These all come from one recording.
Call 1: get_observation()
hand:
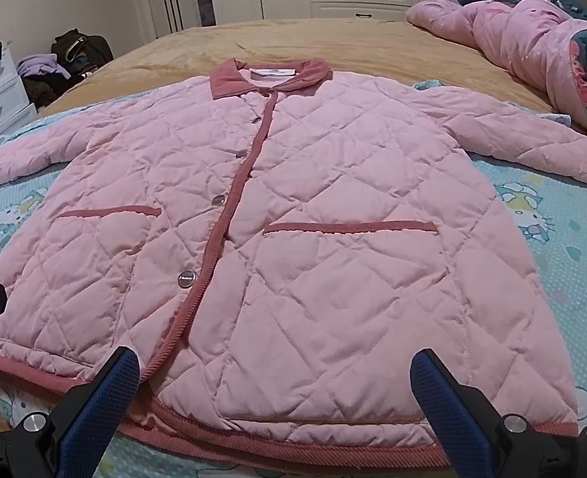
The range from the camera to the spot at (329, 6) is 216 cm.
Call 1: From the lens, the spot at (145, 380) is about 19 cm away.
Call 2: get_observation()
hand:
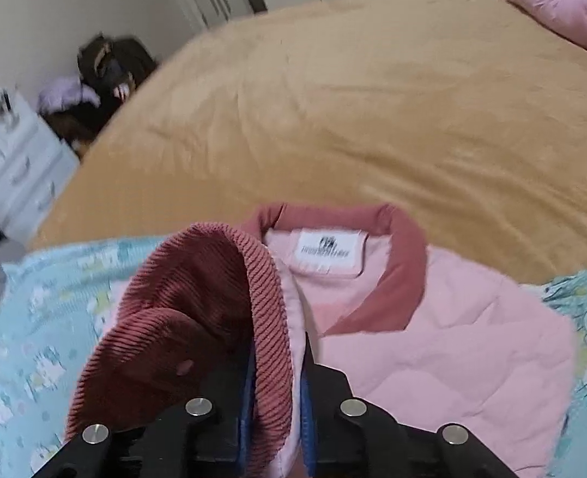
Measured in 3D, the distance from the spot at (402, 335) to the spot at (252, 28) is 126 cm.
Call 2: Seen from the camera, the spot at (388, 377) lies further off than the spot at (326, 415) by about 18 cm.
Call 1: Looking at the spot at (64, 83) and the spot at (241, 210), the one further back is the spot at (64, 83).
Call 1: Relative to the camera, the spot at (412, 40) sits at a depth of 106 cm.
